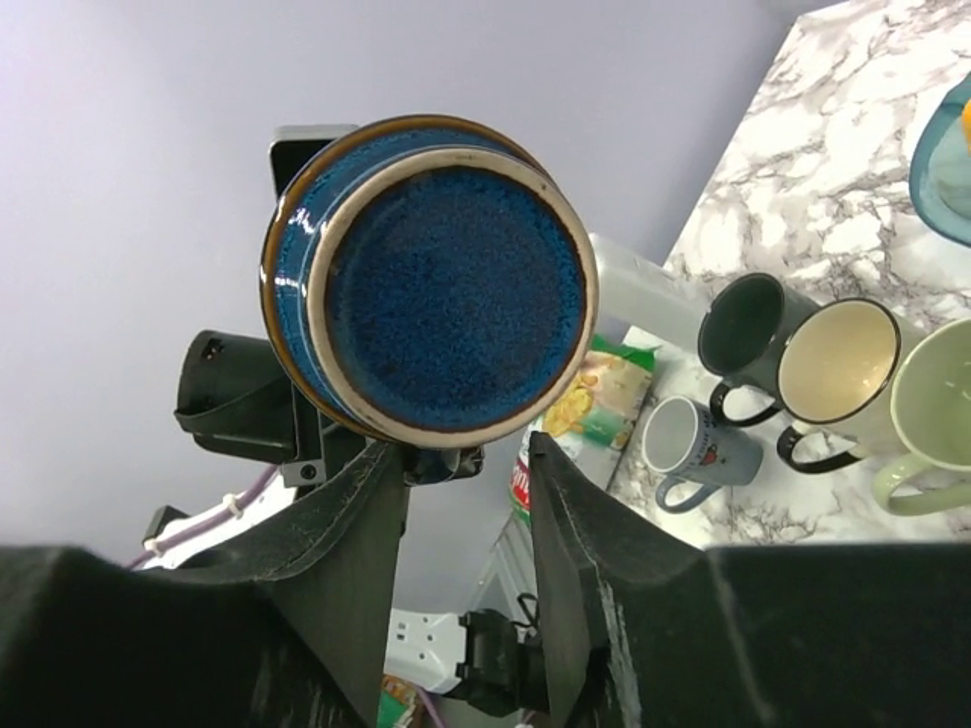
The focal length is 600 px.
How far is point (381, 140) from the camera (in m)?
0.105
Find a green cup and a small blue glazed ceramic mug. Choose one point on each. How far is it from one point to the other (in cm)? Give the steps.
Green cup: at (932, 385), depth ≈ 34.4 cm
Small blue glazed ceramic mug: at (430, 272), depth ≈ 10.5 cm
Difference across the image ≈ 27.1 cm
Depth difference = 34.4 - 10.5 = 23.9 cm
Total distance = √(difference across the image² + depth difference²) = √(27.1² + 23.9²) = 36.1 cm
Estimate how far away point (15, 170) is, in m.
0.631
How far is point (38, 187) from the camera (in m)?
0.640
